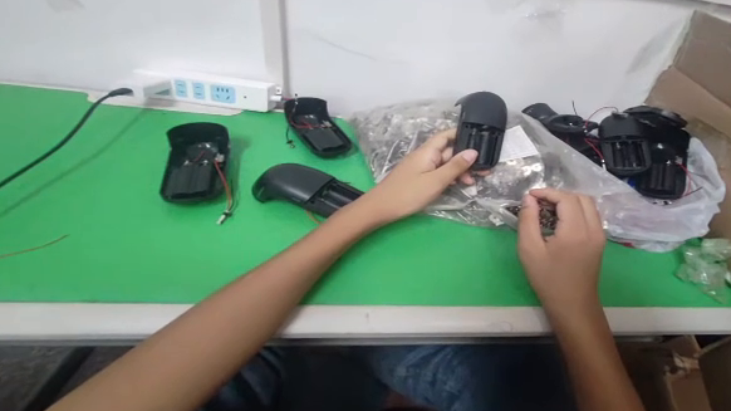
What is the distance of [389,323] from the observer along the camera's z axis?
0.388 meters

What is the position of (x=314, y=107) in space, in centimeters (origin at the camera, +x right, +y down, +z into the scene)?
(-7.6, -19.2, 58.8)

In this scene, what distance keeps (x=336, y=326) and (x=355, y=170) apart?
9.87 inches

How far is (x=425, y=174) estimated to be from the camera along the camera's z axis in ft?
1.319

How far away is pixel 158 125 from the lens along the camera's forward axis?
592 millimetres

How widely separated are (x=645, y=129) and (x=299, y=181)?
0.448 metres

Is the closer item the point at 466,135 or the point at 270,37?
the point at 466,135

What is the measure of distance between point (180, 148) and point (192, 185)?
99 mm

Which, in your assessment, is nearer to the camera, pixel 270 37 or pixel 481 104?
pixel 481 104

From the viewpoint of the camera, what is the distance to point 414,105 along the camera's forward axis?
511 millimetres

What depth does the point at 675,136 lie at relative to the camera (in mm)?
427

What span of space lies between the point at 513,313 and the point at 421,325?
86mm

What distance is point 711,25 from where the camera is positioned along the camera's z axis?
370 millimetres

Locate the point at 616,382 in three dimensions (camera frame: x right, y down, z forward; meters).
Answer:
(0.200, 0.184, 0.329)

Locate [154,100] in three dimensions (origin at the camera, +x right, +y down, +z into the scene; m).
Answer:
(-0.304, -0.212, 0.641)

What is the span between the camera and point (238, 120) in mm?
617

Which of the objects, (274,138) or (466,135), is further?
(274,138)

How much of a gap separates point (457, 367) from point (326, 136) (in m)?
0.449

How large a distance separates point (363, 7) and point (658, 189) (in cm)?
48.7

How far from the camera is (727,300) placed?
1.280 feet

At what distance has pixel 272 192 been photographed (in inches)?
18.51
